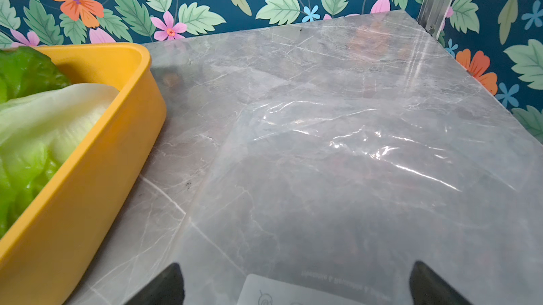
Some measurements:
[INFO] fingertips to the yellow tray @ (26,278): 143 mm left, then 26 mm down, then 16 mm forward.
